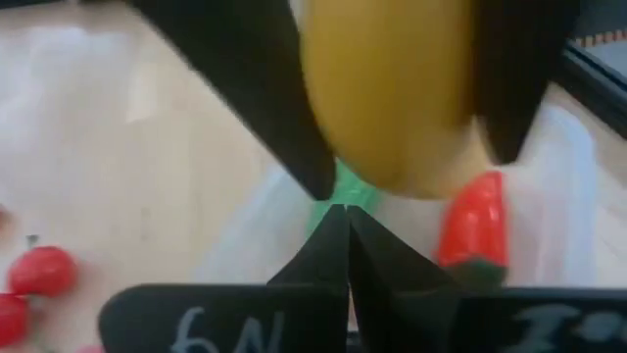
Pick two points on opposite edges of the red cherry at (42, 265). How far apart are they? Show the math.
Physical size ~ 2.4 cm
Opposite edges: (42, 247), (42, 294)
Apparent size = 294 - 247 = 47 px
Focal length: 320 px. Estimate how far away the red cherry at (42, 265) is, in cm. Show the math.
Depth = focal length * physical size / apparent size = 320 * 2.4 / 47 = 16.3 cm
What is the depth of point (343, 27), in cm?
5.4
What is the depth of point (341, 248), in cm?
7.5
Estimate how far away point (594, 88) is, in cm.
25.3
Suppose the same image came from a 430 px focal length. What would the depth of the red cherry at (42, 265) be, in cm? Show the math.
Depth = focal length * physical size / apparent size = 430 * 2.4 / 47 = 22.0 cm
